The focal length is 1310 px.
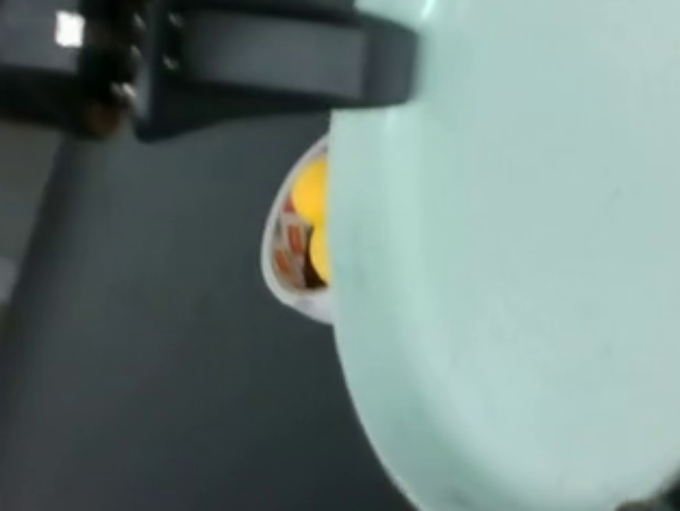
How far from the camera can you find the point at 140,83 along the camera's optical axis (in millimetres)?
344

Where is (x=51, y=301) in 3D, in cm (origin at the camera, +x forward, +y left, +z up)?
(74.3, 16.1, -2.5)

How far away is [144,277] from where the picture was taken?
0.68 m

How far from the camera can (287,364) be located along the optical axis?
57.5 cm

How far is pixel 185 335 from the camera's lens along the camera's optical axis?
25.07 inches

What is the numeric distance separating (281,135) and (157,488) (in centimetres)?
17.9

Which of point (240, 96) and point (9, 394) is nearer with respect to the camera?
point (240, 96)

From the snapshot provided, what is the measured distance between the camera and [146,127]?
34.4 cm

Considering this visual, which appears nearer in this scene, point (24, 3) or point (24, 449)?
point (24, 3)

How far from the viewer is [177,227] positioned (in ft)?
2.23

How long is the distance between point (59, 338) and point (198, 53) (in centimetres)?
39.8

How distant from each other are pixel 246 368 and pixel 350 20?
0.849 ft

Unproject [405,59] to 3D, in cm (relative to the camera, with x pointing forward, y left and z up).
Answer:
(37.8, -1.9, 5.6)

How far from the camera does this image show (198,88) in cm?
35.2

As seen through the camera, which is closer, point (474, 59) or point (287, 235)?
point (474, 59)

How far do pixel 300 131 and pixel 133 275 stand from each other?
0.13 m

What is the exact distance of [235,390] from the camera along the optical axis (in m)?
0.59

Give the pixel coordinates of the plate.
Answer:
(602, 109)
